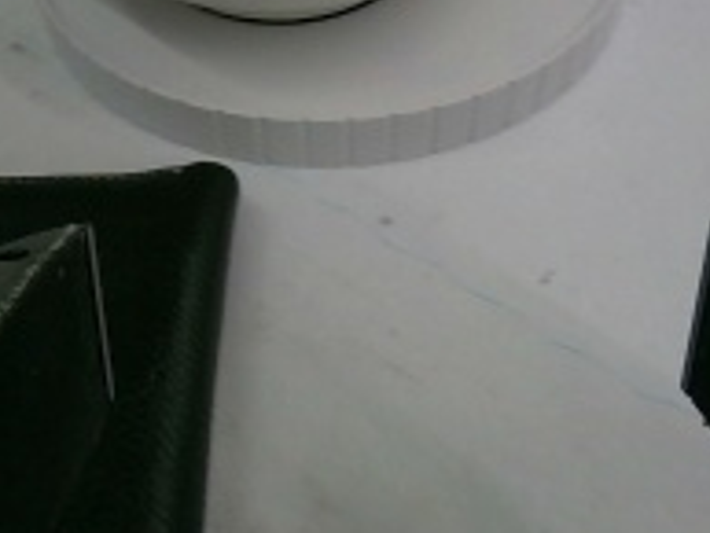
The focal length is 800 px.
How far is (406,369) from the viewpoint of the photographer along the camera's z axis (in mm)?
161

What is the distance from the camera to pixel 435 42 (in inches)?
7.87

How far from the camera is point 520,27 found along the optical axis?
0.205 meters

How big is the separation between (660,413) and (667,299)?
0.028 meters

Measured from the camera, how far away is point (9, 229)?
0.533 ft

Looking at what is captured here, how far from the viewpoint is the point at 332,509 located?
0.143m

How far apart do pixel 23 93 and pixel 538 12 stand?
5.26 inches

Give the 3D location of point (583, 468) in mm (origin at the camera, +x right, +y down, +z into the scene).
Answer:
(43, 38, 150)

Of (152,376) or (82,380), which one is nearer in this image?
(82,380)

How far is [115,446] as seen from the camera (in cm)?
13.4

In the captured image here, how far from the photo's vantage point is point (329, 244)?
18.0cm

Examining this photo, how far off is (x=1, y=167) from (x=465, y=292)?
0.114m

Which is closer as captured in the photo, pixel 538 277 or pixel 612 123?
pixel 538 277

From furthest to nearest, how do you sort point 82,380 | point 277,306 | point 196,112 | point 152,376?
point 196,112 > point 277,306 > point 152,376 > point 82,380

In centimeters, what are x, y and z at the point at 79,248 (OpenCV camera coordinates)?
(-3.5, -0.2, 10.0)

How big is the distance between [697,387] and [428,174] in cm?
10.0

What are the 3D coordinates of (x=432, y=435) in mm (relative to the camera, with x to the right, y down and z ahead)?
(15, 33, 153)

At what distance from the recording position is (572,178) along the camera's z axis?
19.2 cm

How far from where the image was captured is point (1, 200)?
0.550 feet

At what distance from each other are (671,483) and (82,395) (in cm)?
10.9

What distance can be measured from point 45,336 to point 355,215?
0.104m

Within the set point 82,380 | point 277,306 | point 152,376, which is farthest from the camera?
point 277,306

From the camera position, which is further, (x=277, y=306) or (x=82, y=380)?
(x=277, y=306)
